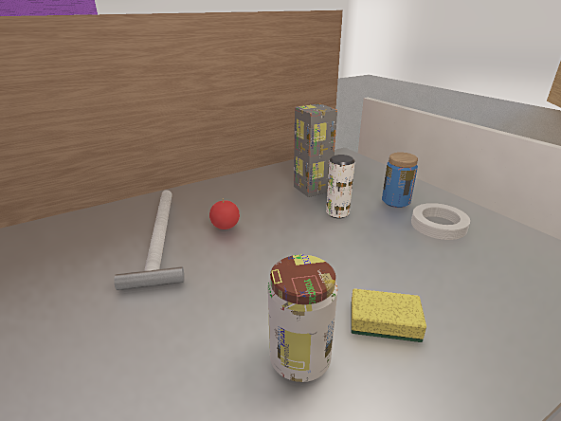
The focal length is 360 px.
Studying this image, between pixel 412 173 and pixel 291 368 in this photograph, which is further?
pixel 412 173

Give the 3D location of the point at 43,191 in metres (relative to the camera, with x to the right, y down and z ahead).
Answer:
(-0.570, -0.046, 0.866)

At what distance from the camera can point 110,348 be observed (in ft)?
1.65

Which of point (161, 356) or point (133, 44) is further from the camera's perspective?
point (133, 44)

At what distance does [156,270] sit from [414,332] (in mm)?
417

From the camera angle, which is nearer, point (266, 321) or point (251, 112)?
point (266, 321)

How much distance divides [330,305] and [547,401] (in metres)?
0.29

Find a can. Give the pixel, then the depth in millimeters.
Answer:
(339,186), 772 millimeters

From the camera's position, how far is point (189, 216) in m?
0.82

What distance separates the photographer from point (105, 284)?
620 mm

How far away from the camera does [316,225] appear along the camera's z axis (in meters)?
0.79

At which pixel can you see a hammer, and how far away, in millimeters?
(154,256), 651 millimeters

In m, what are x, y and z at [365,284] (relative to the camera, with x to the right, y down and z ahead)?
(0.145, 0.127, 0.618)

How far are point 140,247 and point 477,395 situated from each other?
60.6 centimetres

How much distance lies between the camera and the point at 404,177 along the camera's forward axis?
813mm

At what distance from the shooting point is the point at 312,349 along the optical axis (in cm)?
42.3

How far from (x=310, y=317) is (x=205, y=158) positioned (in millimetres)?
754

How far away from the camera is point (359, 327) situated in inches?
20.29

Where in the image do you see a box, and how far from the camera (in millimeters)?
(314,147), 848 millimeters

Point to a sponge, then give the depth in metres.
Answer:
(387, 315), 0.514 metres

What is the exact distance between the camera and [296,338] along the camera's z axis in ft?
1.36
